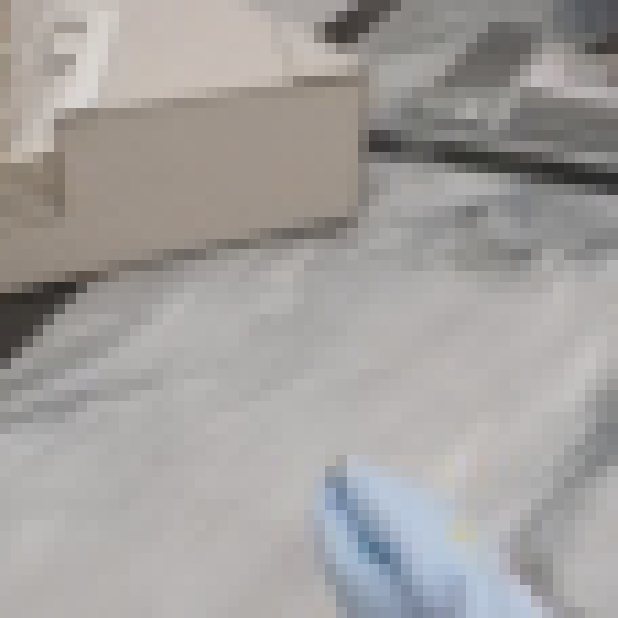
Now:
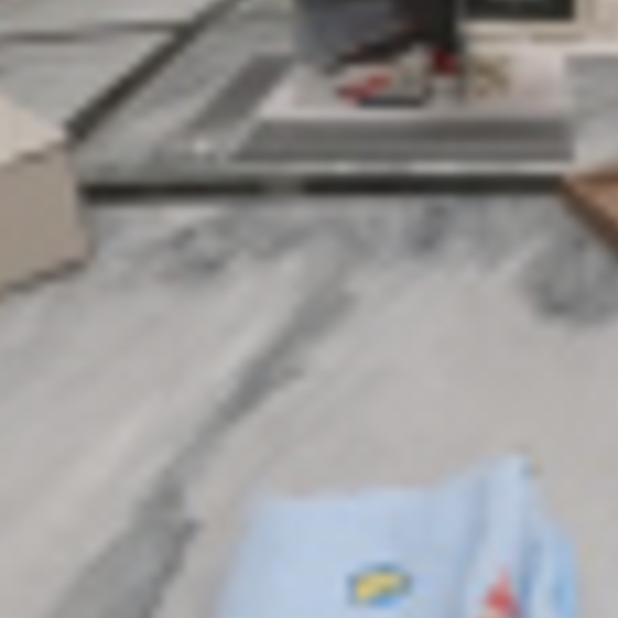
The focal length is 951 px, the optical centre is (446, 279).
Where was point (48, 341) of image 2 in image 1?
[319, 319]
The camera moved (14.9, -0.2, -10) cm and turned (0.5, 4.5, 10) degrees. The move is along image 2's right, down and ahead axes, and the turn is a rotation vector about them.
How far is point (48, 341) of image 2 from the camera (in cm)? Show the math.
In image 1: (319, 319)
Lens distortion: too large to triangulate
Estimated depth ≈ 53.5 cm
